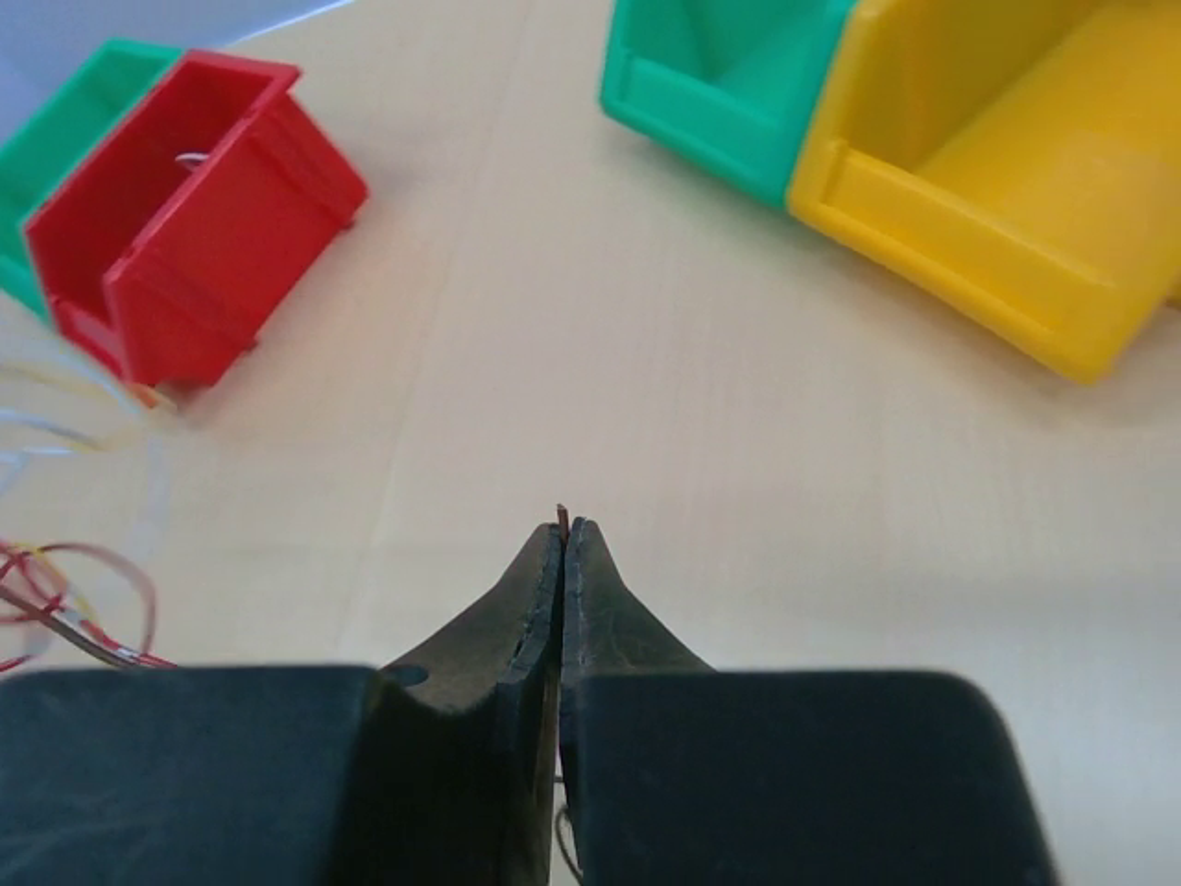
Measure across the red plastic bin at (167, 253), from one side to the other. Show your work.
Real size ~ 13.4 cm
Edge pixels: (107, 136), (285, 295)
Size in the image = sqrt((285 - 107)**2 + (295 - 136)**2) = 239 px
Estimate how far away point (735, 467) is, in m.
0.256
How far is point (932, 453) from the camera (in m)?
0.233
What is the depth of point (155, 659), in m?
0.314
